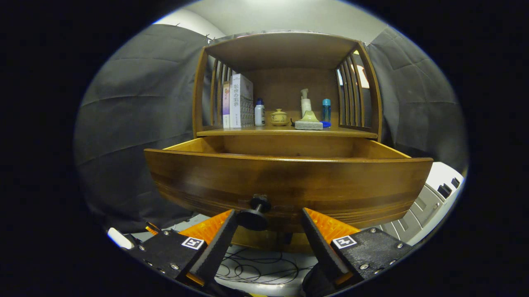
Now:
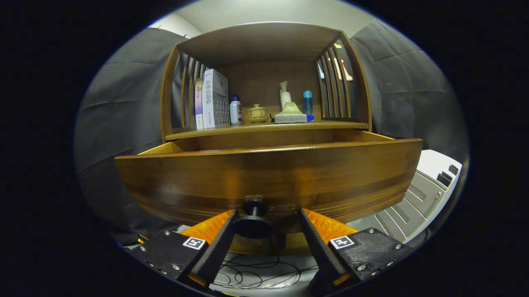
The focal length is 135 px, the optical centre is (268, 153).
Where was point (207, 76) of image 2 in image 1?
[235, 80]
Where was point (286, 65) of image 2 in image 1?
[308, 72]
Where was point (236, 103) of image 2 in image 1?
[260, 106]
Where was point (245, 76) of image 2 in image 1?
[269, 81]
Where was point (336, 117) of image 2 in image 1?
[351, 125]
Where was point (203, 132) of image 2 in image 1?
[229, 132]
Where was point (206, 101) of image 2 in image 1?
[234, 103]
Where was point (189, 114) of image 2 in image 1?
[217, 114]
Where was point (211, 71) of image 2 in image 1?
[239, 75]
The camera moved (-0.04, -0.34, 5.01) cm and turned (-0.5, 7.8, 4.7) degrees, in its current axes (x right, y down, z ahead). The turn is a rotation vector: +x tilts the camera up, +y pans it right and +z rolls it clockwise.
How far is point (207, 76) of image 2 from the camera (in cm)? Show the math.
In image 1: (235, 80)
Lens distortion: too large to triangulate
Estimated depth ≈ 36.3 cm
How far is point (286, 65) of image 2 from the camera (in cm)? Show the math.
In image 1: (308, 72)
Lens distortion: too large to triangulate
Estimated depth ≈ 53.2 cm
